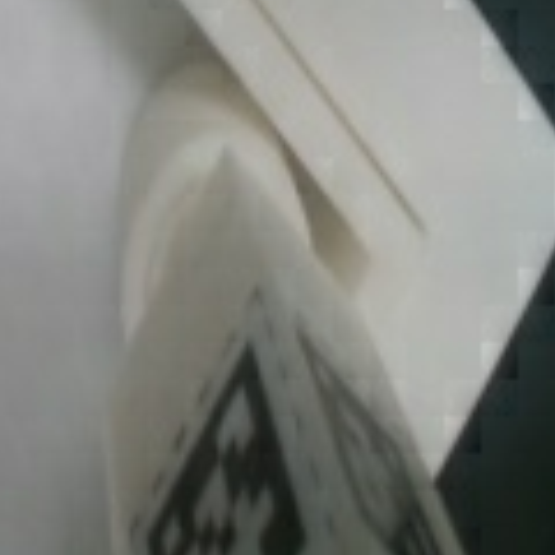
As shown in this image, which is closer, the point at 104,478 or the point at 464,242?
the point at 464,242

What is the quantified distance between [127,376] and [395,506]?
44 mm

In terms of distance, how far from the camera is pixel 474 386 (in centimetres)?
13.7

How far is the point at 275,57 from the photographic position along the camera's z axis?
0.380 feet

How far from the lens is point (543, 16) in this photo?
15.6 cm

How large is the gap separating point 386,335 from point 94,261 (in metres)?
0.059

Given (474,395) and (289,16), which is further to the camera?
(474,395)

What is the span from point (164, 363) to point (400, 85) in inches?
1.84

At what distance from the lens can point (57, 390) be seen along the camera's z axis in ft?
0.500

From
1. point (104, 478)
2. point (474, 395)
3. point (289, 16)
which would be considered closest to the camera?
point (289, 16)

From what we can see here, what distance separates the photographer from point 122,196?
0.138 metres

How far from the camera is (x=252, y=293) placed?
0.093 metres

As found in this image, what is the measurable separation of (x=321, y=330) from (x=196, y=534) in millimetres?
23

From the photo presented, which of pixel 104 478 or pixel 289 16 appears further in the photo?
pixel 104 478

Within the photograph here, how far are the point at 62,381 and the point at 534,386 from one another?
10.6 centimetres

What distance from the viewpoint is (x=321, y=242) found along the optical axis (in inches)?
5.17

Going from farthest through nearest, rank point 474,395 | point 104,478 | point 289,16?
point 104,478 > point 474,395 > point 289,16

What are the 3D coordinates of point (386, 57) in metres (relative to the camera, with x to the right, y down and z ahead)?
(0.017, -0.020, 0.119)

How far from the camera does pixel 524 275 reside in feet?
0.438

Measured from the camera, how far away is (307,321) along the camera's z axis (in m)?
0.095

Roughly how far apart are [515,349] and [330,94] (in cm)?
7.4

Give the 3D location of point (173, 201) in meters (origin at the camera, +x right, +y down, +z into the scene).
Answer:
(-0.018, -0.007, 0.122)

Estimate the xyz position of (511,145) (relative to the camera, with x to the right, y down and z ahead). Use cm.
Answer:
(3.9, -1.3, 12.7)
